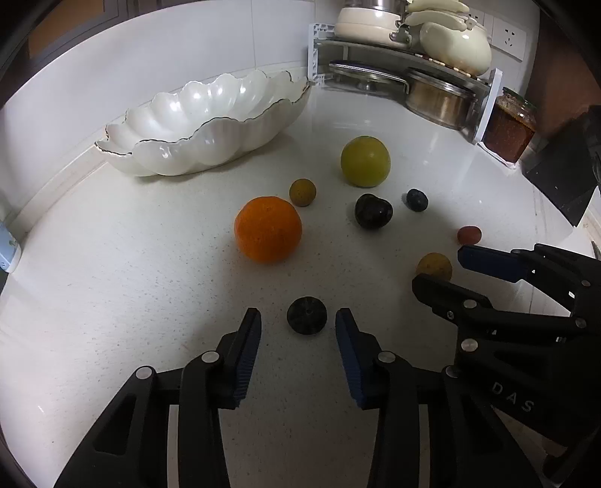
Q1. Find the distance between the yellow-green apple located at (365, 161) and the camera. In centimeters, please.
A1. Close to 18.2 cm.

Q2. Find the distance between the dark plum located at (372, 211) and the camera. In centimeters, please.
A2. Close to 16.2 cm.

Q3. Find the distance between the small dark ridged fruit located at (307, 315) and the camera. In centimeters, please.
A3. Close to 12.4 cm.

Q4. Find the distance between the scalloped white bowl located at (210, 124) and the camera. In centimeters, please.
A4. Close to 14.9 cm.

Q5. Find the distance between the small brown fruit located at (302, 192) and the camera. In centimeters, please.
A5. Close to 18.0 cm.

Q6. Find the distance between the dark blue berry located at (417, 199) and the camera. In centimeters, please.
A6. Close to 18.4 cm.

